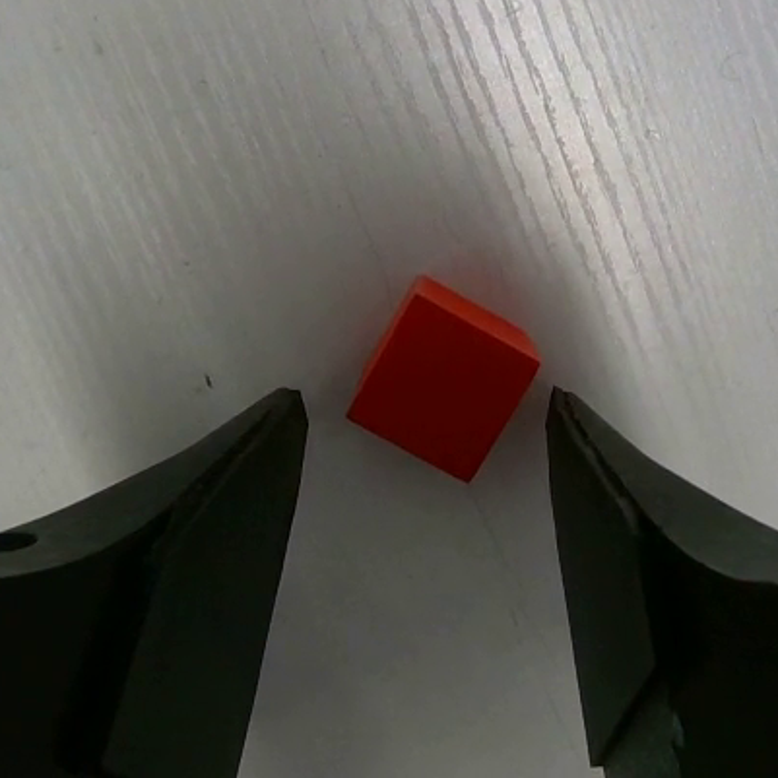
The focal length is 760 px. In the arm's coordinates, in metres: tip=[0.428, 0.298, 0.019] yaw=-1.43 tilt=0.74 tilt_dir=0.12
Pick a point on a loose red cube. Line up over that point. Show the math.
Loose red cube: pixel (445, 377)
Going straight down, the gripper lands at: (424, 410)
Error right in the picture ≈ 0.004 m
Error up in the picture ≈ 0.011 m
Picture right, in the arm's axes = (cos(yaw), sin(yaw)) = (cos(-1.43), sin(-1.43)) = (0.140, -0.990)
Picture up, in the arm's axes = (-sin(yaw), cos(yaw)) = (0.990, 0.140)
Move = error right * picture right + error up * picture up = 0.004 * (0.140, -0.990) + 0.011 * (0.990, 0.140) = (0.011, -0.002) m
Goal = tip + move = (0.428, 0.298) + (0.011, -0.002) = (0.439, 0.296) m
Length of the move = sqrt(0.011^2 + (-0.002)^2) = 0.011 m
Already lined up (within 0.02 m)? 0.011 < 0.02, so yes
